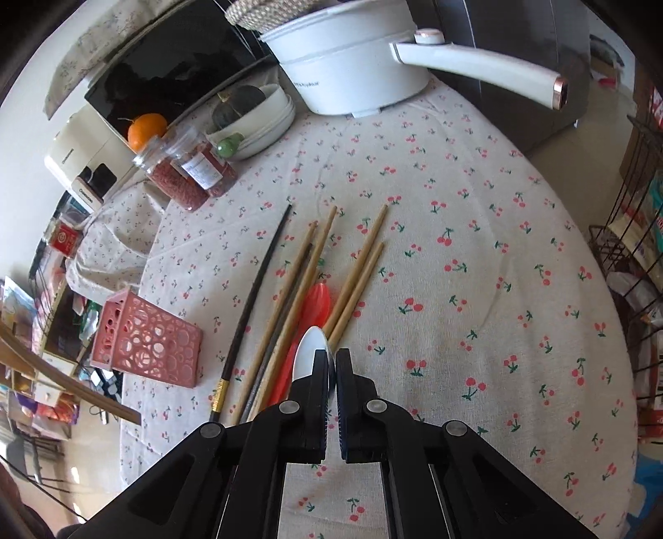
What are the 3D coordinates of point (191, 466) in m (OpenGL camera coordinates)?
(-0.039, -0.048, -0.050)

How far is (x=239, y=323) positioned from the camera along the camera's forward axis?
22.8 cm

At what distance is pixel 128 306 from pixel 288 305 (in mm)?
145

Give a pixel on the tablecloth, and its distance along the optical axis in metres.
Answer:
[477, 269], 0.168 metres

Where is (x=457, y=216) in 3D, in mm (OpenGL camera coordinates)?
(106, 64, -193)

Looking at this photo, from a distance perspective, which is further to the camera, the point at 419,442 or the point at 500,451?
the point at 500,451

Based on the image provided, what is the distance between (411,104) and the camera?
0.935 ft

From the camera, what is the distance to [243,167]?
36.5cm

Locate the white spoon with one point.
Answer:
(309, 350)

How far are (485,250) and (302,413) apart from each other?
0.577 ft

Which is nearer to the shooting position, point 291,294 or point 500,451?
point 500,451

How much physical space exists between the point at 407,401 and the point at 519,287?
11.4cm

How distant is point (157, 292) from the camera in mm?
321

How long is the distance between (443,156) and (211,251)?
0.299m

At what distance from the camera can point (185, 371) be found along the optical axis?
0.216m

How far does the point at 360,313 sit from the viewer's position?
191 millimetres

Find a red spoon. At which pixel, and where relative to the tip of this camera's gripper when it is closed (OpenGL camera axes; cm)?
[313,307], offset (-1.6, 2.4, -6.8)

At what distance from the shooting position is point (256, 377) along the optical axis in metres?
0.195

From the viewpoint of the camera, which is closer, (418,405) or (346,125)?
(418,405)

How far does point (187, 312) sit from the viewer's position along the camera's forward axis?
27.4 cm
